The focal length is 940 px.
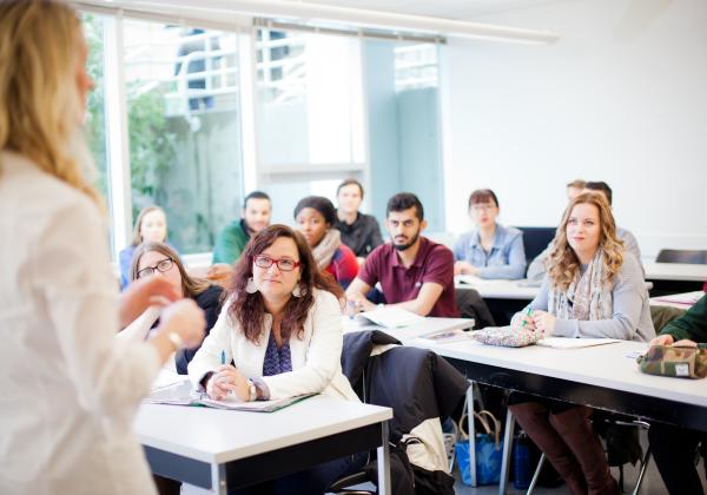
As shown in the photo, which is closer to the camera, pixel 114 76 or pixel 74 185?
pixel 74 185

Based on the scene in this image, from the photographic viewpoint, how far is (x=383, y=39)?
9.05m

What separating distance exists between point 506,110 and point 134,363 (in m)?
8.03

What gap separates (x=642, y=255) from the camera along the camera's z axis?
809cm

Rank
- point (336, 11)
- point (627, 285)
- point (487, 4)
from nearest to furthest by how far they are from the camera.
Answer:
point (627, 285)
point (336, 11)
point (487, 4)

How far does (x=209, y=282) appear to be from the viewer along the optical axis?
12.9 feet

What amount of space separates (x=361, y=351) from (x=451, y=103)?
21.4 ft

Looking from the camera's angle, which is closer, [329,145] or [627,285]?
[627,285]

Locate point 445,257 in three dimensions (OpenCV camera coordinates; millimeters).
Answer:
(503, 54, 5105)

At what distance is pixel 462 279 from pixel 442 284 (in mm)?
1444

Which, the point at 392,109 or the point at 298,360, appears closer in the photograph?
the point at 298,360

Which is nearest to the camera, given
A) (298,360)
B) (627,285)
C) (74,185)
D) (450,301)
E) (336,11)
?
(74,185)

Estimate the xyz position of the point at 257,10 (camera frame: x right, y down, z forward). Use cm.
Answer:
(-57, -140, 555)

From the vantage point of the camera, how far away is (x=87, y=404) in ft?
5.01

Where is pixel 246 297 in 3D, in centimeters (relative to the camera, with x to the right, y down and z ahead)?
(-38, 18, 338)

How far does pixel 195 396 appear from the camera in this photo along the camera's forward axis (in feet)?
9.98

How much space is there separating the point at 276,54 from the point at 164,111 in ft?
4.13

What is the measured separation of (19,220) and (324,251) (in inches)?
170

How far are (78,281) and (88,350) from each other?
0.11 meters

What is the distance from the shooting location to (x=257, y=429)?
262cm

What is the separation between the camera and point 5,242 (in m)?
1.51

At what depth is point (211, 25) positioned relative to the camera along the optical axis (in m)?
7.71

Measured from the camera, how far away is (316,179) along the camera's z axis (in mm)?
8727
